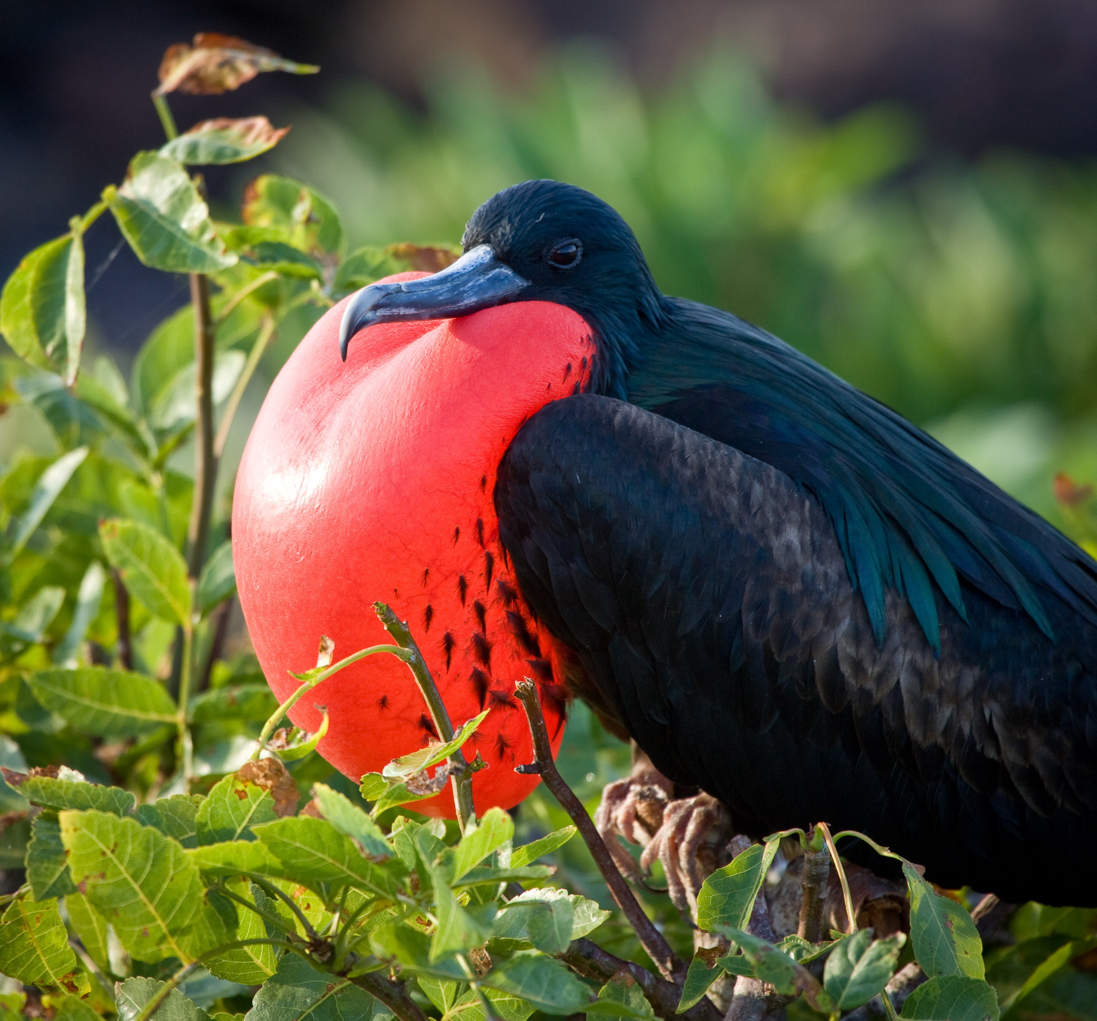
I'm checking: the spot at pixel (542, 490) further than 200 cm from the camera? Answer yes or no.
no
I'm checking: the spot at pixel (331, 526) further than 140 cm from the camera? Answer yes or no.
no
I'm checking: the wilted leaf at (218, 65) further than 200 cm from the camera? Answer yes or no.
no
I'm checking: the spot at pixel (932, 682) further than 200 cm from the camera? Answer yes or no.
no
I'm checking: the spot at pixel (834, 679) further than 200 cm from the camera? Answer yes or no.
no
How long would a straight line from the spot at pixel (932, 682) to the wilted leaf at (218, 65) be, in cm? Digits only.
42.9
